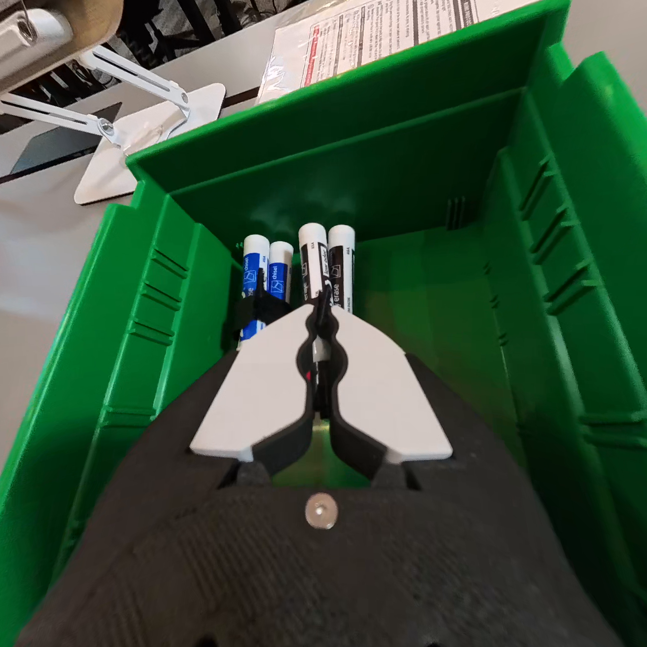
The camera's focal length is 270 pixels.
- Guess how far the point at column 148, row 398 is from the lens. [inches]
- 5.9in
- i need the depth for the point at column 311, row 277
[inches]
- 6.2in
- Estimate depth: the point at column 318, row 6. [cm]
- 35.6cm
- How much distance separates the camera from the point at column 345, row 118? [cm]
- 13.1cm
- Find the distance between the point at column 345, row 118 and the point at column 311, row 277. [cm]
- 7.9cm
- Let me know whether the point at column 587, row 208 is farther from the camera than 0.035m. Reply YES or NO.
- YES
